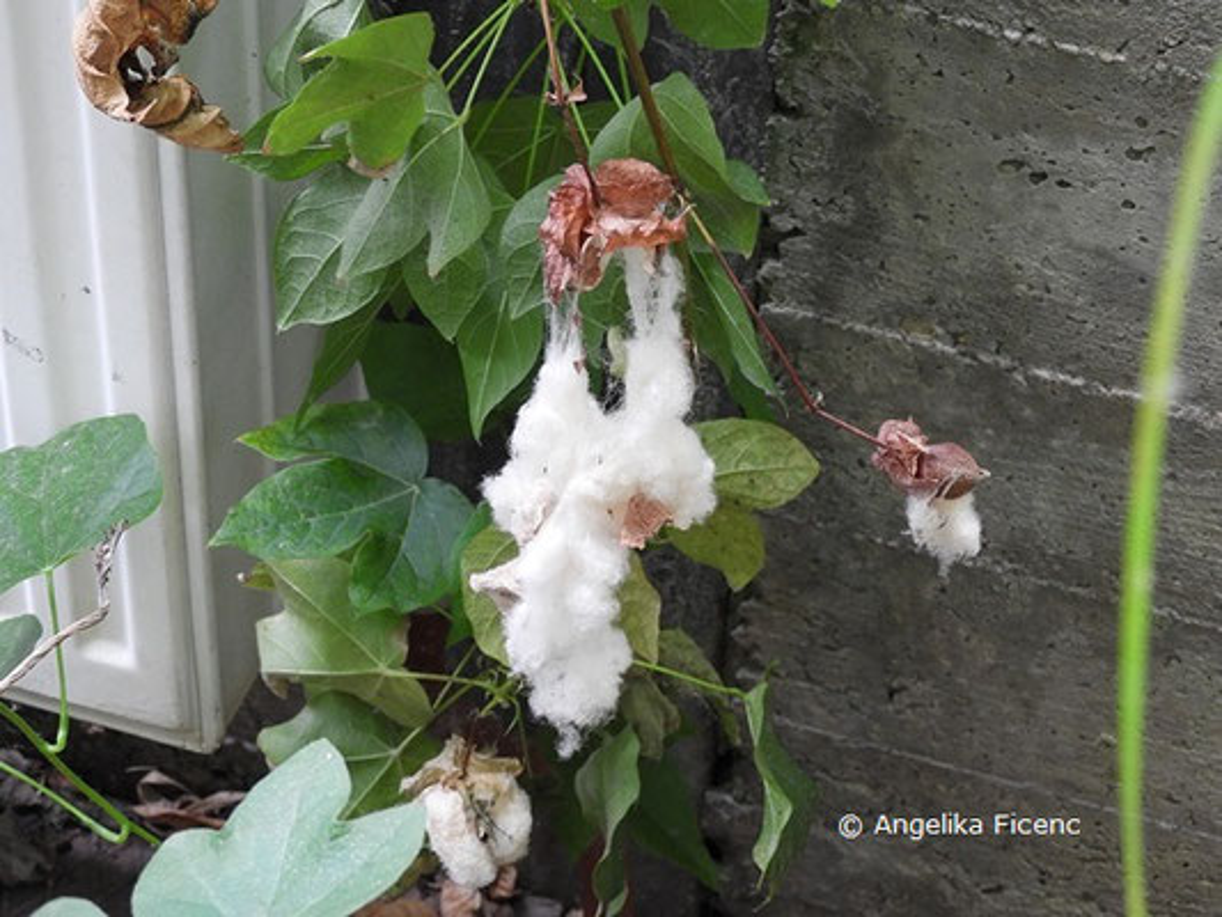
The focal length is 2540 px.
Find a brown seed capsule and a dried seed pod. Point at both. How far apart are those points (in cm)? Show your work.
Brown seed capsule: pixel (925, 461), depth ≈ 89.0 cm
Dried seed pod: pixel (604, 221), depth ≈ 83.3 cm
Offset across the image ≈ 13.7 cm
Depth offset = 89.0 − 83.3 = 5.7 cm
Distance = √(offset across the image² + depth offset²) = √(13.7² + 5.7²) = 14.8 cm
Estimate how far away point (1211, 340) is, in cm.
102.5
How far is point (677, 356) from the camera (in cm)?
86.9
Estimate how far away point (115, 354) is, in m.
1.035
